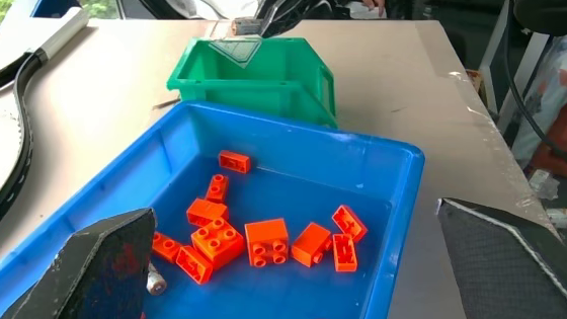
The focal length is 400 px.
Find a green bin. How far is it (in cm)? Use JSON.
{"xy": [211, 69], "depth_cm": 44.6}
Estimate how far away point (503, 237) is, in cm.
7.3
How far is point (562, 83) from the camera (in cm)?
108.4
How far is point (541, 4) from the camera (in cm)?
32.2
